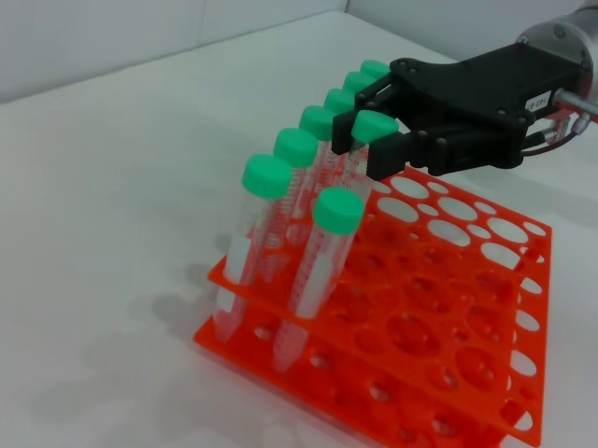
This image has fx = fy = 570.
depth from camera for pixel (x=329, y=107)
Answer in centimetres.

33.3 cm

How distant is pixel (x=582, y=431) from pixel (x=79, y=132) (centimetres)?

40.2 cm

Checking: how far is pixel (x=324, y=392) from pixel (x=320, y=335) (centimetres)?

4.4 cm

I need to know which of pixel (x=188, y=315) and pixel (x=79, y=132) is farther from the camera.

Pixel (x=79, y=132)

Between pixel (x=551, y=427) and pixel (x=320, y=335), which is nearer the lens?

Pixel (x=320, y=335)

